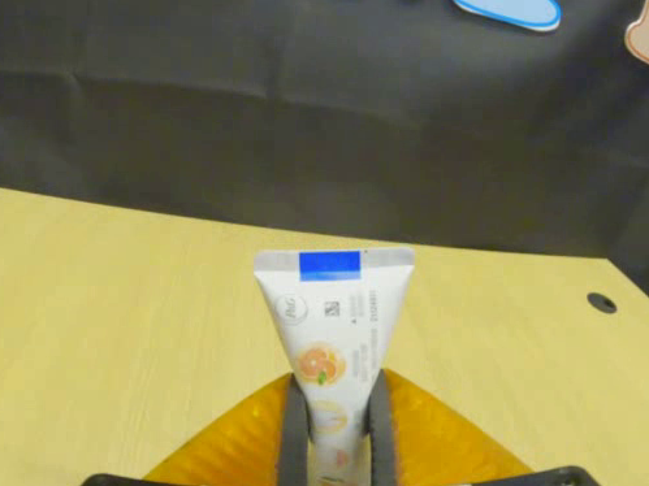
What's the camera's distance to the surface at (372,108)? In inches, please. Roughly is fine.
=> Approximately 19 in
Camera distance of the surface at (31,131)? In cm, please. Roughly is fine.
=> Approximately 47 cm
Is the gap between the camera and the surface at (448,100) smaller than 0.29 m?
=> No
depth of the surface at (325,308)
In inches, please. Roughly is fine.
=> Approximately 4 in
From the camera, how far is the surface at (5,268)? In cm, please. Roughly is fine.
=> Approximately 36 cm
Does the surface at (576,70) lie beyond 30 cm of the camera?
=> Yes
